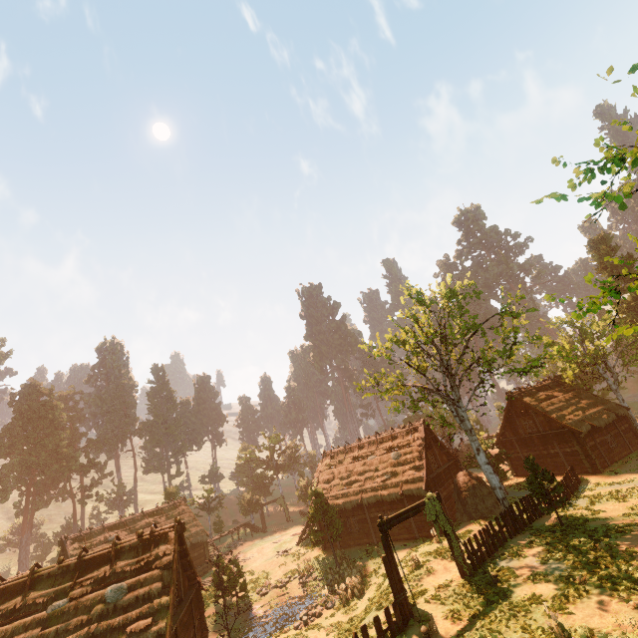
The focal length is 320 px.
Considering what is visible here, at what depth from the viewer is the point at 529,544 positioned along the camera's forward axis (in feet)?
52.2

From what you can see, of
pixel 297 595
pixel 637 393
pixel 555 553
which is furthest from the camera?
pixel 637 393

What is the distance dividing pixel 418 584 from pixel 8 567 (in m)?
78.8

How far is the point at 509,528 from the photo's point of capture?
1920 centimetres

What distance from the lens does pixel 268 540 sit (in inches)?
1566

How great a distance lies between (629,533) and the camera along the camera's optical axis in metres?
14.6

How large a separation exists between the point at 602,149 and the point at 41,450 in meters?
72.5

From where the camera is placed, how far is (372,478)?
93.6 ft

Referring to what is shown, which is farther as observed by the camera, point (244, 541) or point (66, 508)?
point (66, 508)

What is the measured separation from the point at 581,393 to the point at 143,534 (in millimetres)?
40321

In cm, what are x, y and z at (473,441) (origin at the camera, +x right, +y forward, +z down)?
(1018, 2108, 807)

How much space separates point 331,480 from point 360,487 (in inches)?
166

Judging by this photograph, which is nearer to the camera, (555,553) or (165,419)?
(555,553)

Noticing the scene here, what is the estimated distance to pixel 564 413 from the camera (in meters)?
29.4

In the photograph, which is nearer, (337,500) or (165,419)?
(337,500)

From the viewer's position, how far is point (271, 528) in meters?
46.8

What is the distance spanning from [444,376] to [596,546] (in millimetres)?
10654

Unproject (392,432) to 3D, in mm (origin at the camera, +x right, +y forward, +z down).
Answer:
(7095, 30891, 10957)

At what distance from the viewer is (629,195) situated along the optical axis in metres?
4.09

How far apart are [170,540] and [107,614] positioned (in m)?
3.77

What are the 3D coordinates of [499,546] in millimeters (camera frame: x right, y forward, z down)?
(9509, 16766, 11972)

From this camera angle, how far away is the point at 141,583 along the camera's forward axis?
53.9ft

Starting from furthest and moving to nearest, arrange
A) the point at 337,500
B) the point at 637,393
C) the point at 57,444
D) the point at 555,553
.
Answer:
the point at 637,393 > the point at 57,444 > the point at 337,500 > the point at 555,553
